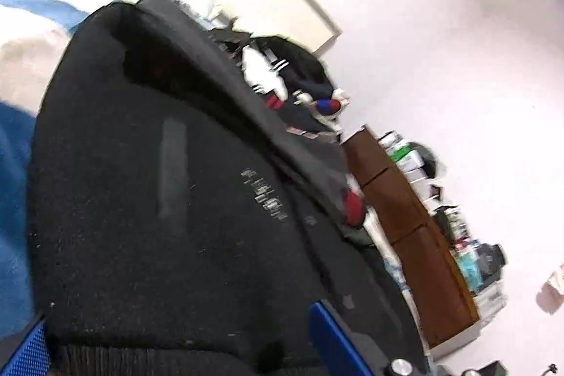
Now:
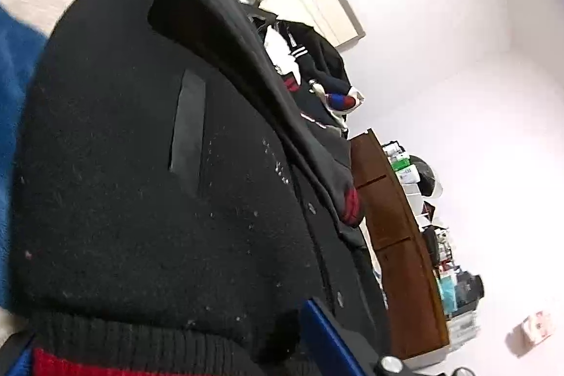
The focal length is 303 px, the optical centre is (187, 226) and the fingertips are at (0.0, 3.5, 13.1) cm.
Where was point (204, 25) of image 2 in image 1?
[175, 67]
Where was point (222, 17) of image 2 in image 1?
[190, 57]
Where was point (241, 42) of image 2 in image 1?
[211, 77]
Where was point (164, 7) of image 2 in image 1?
[136, 58]
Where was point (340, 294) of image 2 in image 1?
[350, 296]
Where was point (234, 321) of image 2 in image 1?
[230, 337]
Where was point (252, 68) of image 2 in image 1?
[228, 99]
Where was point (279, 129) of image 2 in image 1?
[266, 151]
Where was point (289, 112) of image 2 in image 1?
[272, 132]
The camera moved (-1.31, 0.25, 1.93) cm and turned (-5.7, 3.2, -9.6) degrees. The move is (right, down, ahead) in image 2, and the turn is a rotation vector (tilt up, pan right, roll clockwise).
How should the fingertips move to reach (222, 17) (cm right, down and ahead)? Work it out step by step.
Match in image 1: (190, 57)
Lens distortion: too large to triangulate
Depth ≈ 22.3 cm
Right of the camera ≈ 3.1 cm
Down from the camera ≈ -18.7 cm
From the fingertips = (right, down, depth) - fingertips = (3.1, -18.7, 22.3) - (0.0, 3.5, 13.1) = (3.1, -22.2, 9.2) cm
Would the fingertips close on that exact spot? no
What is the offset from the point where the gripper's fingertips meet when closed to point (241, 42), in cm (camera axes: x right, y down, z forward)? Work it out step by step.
Match in image 1: (211, 77)
Lens distortion: too large to triangulate
Depth ≈ 24.2 cm
Right of the camera ≈ 5.0 cm
Down from the camera ≈ -17.2 cm
From the fingertips = (right, down, depth) - fingertips = (5.0, -17.2, 24.2) - (0.0, 3.5, 13.1) = (5.0, -20.7, 11.1) cm
Would the fingertips close on that exact spot? no
